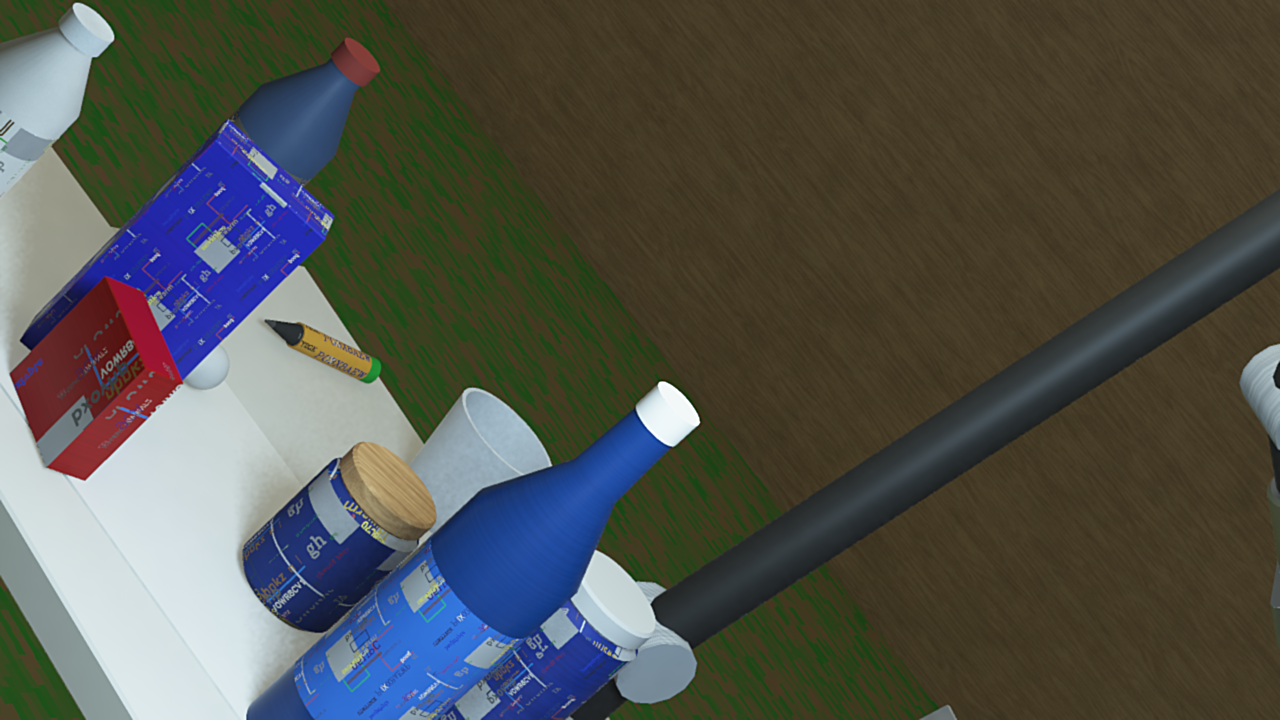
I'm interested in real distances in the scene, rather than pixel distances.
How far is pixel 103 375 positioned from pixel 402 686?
247 mm

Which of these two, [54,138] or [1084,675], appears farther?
[1084,675]

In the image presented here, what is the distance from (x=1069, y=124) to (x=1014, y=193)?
0.14 m

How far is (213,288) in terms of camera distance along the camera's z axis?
1724 millimetres

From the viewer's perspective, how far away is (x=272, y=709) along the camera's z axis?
1.62 m

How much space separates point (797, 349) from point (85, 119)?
4.782ft

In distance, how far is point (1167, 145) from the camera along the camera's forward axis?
4.72 meters

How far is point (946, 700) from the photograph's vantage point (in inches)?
191.53

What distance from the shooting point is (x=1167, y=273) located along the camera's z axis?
5.856 ft

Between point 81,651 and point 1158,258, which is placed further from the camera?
point 1158,258

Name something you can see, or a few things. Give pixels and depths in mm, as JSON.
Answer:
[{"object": "cup", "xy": [475, 452], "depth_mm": 1960}, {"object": "bottle", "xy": [476, 583], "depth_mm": 1568}]

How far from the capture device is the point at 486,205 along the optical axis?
193.75 inches

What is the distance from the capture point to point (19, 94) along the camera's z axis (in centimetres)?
169.3

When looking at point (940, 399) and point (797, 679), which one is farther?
point (940, 399)

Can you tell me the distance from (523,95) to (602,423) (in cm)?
79.8

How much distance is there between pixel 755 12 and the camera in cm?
499.6

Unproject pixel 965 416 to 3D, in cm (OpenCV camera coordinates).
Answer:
(19.7, 3.4, 180.7)

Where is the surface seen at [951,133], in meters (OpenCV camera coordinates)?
(0.508, -0.370, 4.860)
